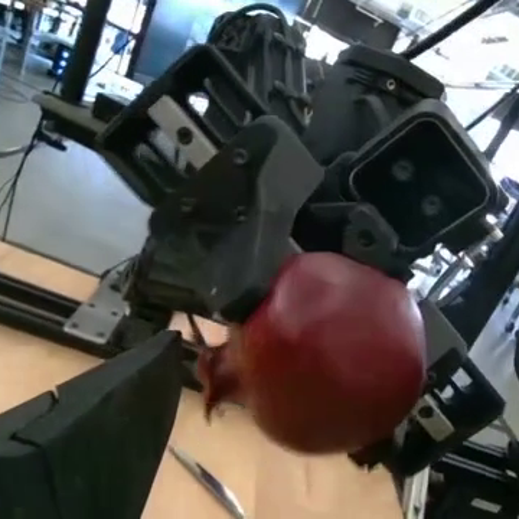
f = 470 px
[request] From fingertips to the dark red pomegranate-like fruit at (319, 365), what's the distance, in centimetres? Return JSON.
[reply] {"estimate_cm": 1.9}
